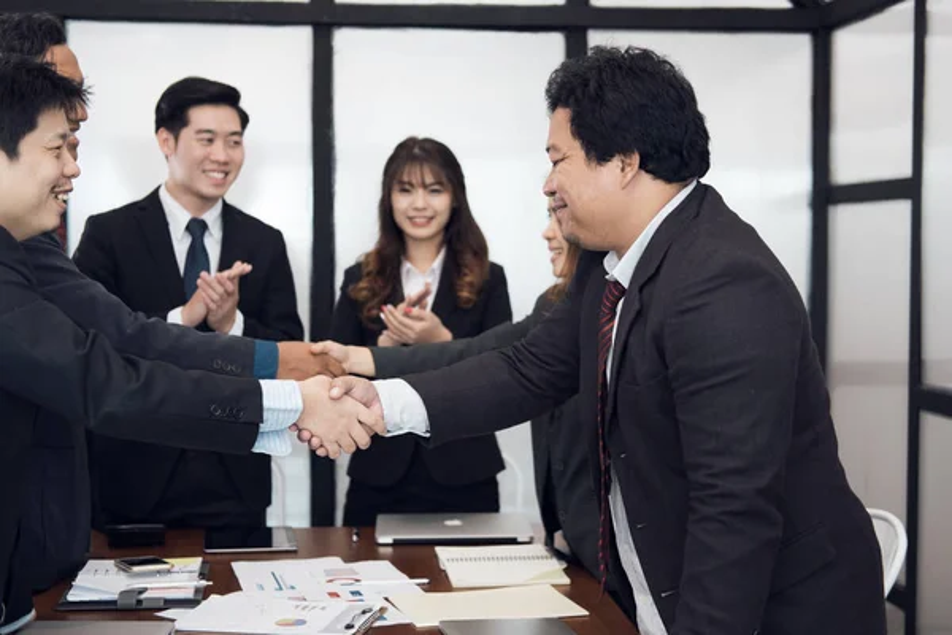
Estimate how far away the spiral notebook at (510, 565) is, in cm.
247.5
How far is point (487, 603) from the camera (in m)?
2.215
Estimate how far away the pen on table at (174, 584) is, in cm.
229.3
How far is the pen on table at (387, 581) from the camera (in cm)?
237.7
